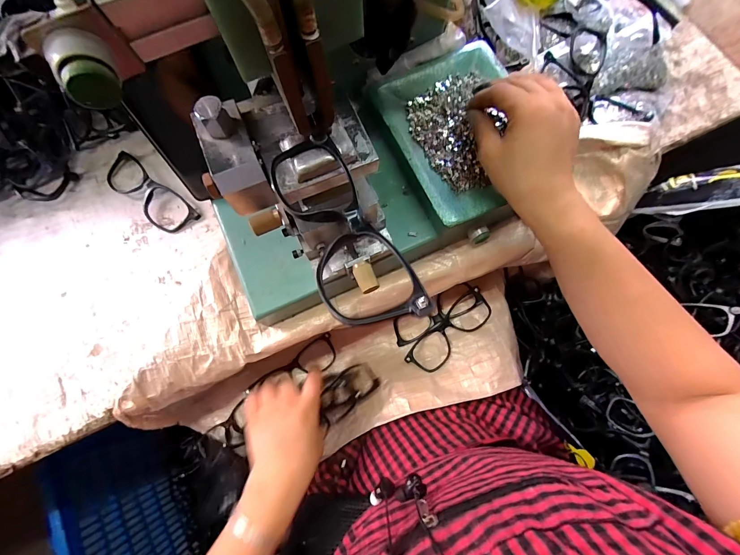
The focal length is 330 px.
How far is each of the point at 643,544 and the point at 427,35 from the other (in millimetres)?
458

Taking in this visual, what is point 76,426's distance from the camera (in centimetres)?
36.1

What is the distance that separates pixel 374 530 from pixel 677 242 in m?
0.612

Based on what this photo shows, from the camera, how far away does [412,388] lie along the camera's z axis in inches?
17.76

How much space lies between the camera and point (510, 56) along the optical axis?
1.500 feet

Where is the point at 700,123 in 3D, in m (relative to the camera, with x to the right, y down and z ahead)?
(0.487, -0.227, 0.482)

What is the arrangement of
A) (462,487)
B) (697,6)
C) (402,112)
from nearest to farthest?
(462,487) → (402,112) → (697,6)

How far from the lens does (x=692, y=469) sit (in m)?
0.251

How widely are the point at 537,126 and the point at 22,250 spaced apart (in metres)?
0.607

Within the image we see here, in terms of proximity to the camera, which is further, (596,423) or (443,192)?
(596,423)

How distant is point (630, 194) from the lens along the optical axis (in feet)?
1.383

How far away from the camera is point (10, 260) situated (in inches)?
16.39

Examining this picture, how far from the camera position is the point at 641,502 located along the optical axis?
0.217 metres

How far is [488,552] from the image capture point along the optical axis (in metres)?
0.193

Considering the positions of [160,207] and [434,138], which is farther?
[160,207]

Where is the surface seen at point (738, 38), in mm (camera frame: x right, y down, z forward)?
(754, -489, 669)

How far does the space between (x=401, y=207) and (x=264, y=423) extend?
0.281 m

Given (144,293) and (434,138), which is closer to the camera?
(434,138)

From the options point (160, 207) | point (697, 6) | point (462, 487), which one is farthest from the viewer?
point (697, 6)

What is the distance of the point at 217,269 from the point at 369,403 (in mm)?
269

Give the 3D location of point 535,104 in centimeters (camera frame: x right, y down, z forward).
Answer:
(13.4, -14.0, 26.5)

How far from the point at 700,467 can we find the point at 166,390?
19.27 inches

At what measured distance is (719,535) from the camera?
17.9 cm
